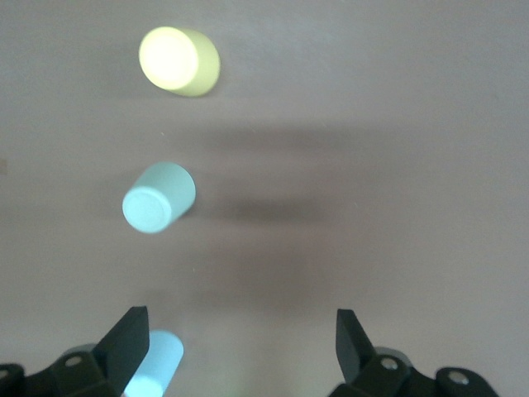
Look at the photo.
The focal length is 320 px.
Q1. Which way to the yellow cup seen at <178, 60> from the tool tip, left or right?
A1. left

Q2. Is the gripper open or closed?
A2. open

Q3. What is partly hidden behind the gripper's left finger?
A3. a light blue cup-like object

Q4. how far do the fingers have to go forward to get to the yellow cup seen at <178, 60>
Give it in cm. Number only.
A4. 16.2

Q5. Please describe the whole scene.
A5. The camera looks down at a plain, slightly shiny greyish surface with soft reflections on it. Three cup-like objects, one pale yellow and two light blue, are spread down the left side. Two black gripper fingers reach in from the bottom edge.

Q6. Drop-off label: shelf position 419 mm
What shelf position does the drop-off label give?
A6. 419 mm

